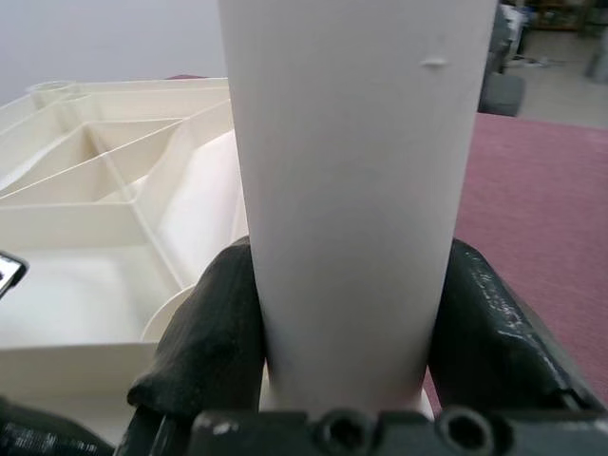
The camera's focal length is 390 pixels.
For this image, determine the depth of pixel (492, 313). No need to be exact.
=> That's 6 cm.
How far from the camera would you say pixel (348, 95) is? No need to be exact.
=> I'd say 5 cm.
For this image, is pixel (455, 156) less than 3 cm away from the camera? Write 1 for yes and 0 for no.
=> 0
What's the depth to pixel (393, 158)? No need to be exact.
=> I'd say 5 cm.
